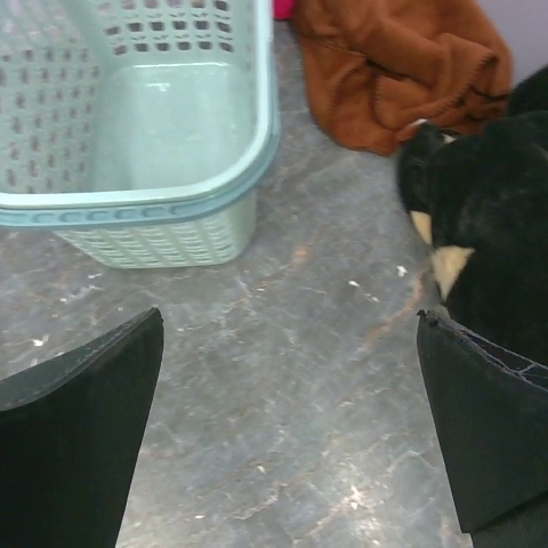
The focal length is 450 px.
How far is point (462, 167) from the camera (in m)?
0.36
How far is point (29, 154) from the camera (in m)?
0.34
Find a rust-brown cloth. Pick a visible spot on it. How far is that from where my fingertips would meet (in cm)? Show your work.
Where the fingertips would meet: at (288, 325), depth ≈ 14.9 cm
Rust-brown cloth: at (389, 63), depth ≈ 44.3 cm
Ahead = object depth - fingertip depth = 44.3 - 14.9 = 29.4 cm
Right of the fingertips ≈ 9.7 cm
Down from the fingertips ≈ -22.9 cm
Distance = sqrt(ahead^2 + right^2 + down^2) = sqrt(29.4^2 + 9.7^2 + (-22.9)^2) = 38.5 cm
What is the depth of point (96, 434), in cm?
9.9
